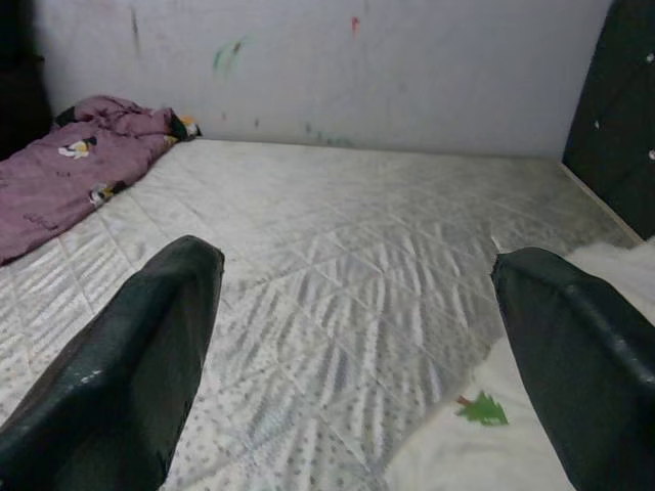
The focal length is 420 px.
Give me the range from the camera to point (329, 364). It's about 586 millimeters away.
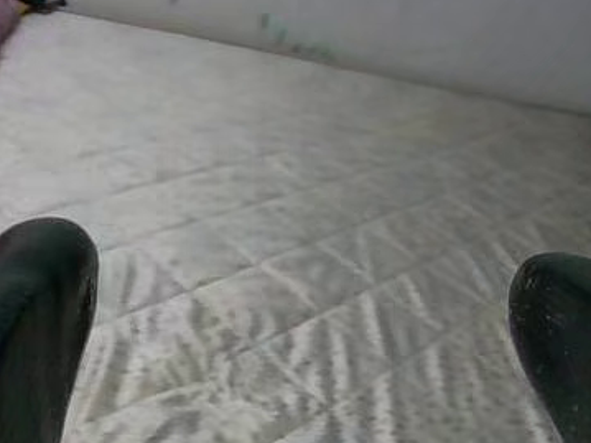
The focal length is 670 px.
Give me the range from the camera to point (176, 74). It's about 1096 millimeters away.
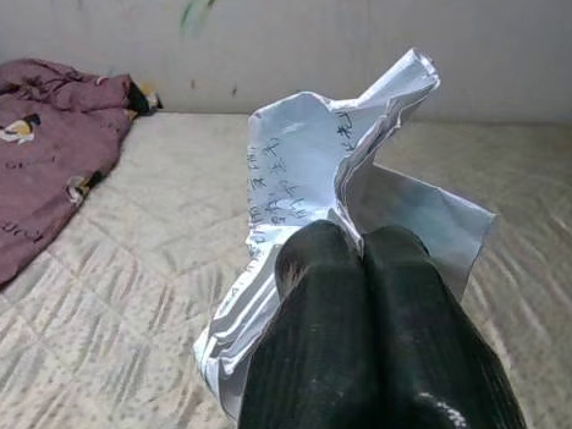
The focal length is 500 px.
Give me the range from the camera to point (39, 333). It's about 666 millimeters away.
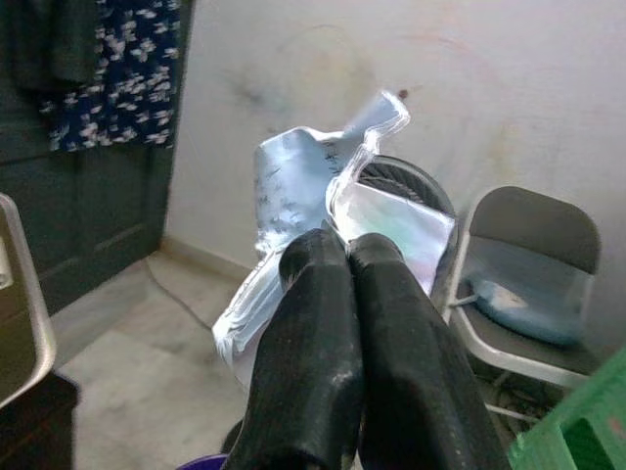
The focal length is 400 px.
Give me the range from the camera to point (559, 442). It's about 868 millimeters away.
